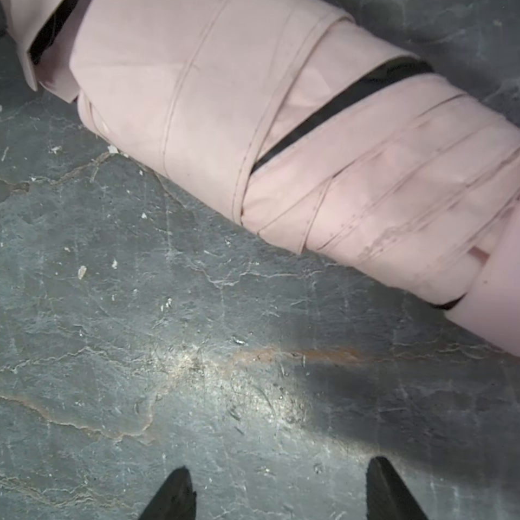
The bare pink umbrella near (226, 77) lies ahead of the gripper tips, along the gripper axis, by 5.4 cm.
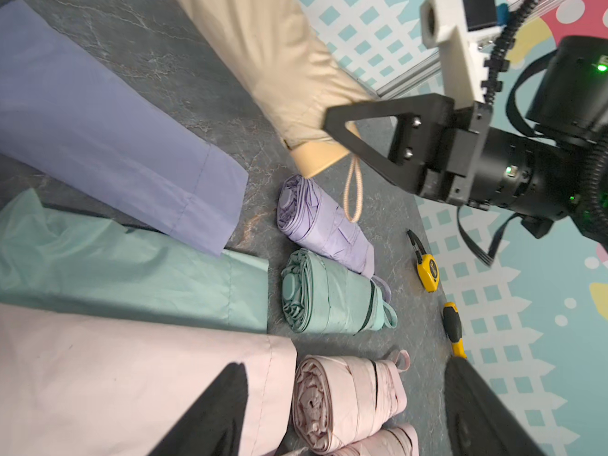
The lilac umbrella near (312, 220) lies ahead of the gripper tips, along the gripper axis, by 21.6 cm.
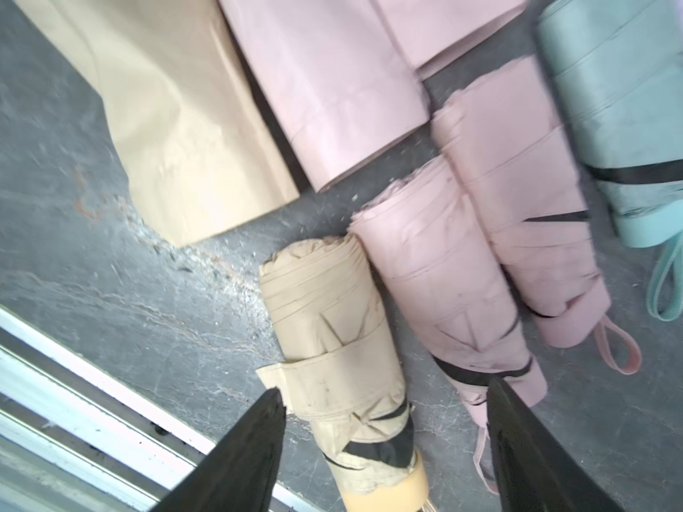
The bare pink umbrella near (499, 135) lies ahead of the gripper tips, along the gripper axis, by 9.3 cm.
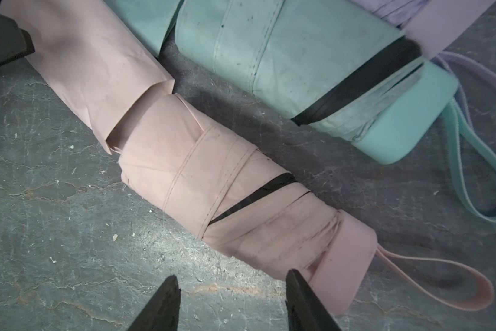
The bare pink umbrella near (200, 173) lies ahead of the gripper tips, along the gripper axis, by 4.6 cm.
